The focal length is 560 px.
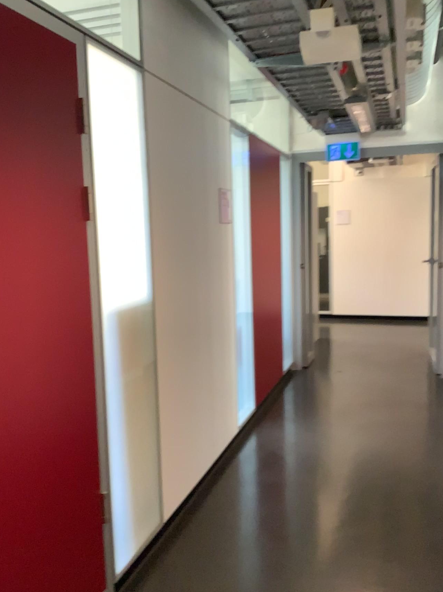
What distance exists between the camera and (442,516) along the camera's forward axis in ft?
9.09

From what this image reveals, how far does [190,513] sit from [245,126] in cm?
283

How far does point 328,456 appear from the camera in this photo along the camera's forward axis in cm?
351

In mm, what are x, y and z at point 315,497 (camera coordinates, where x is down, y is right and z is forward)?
(1077, 500, 2979)

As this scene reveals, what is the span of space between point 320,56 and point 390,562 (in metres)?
2.27

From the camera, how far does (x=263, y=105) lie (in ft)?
15.2

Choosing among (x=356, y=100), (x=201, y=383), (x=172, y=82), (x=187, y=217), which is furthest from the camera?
(x=356, y=100)

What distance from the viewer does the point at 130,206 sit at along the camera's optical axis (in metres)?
2.34

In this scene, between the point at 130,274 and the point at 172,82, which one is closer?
the point at 130,274

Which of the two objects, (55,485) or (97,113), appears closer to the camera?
(55,485)

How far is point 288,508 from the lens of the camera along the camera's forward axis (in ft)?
9.45

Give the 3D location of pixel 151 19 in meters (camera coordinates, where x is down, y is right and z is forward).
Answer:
(-1.24, -0.31, 2.50)

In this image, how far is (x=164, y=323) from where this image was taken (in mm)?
2671

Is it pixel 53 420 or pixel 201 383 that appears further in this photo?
pixel 201 383

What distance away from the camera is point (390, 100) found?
3881 millimetres

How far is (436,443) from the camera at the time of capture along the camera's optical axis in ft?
12.1

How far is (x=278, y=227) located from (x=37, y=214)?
3.43 m

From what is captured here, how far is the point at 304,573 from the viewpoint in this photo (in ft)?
7.70

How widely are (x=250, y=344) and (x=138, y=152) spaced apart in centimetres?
209

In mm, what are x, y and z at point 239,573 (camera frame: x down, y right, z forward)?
(1170, 78, 2364)

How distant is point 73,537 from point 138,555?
55 cm

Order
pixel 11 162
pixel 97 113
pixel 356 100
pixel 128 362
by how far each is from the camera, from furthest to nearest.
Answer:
pixel 356 100 > pixel 128 362 > pixel 97 113 > pixel 11 162

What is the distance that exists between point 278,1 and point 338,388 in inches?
139
